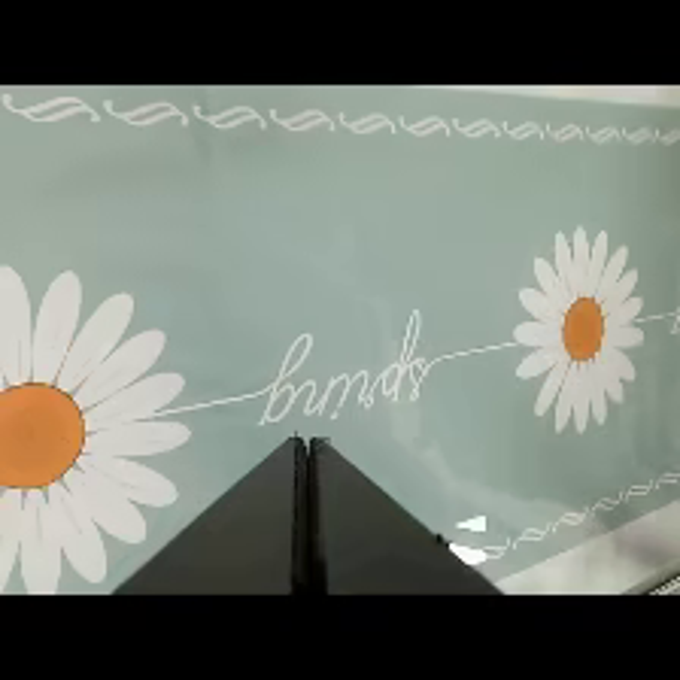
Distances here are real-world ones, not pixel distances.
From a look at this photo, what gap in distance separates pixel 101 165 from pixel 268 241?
2.94 inches

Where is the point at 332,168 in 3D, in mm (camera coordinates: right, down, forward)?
(7, -81, 323)

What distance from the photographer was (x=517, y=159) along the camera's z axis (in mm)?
389

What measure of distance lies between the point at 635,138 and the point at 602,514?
0.234 meters

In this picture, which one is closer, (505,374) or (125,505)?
(125,505)

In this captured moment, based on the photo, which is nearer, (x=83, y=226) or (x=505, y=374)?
(x=83, y=226)

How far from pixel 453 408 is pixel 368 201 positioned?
0.116 metres

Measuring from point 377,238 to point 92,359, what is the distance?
0.143 metres

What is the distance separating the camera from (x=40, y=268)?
257 millimetres

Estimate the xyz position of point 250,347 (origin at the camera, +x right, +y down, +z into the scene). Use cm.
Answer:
(-2.8, -0.2, 30.6)

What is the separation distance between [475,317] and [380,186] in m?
0.089

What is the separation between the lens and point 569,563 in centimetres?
44.1

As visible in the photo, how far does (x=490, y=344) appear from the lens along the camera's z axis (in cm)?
38.9

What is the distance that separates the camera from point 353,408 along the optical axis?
0.340 meters

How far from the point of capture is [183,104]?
0.926 feet

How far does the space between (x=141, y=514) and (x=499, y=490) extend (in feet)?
0.677

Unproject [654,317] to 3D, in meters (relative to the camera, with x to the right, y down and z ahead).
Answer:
(0.219, -0.023, 0.474)

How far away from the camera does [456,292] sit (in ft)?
1.219

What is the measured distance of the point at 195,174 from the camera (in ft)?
0.942

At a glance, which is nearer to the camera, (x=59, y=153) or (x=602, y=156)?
(x=59, y=153)

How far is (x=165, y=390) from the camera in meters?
0.286
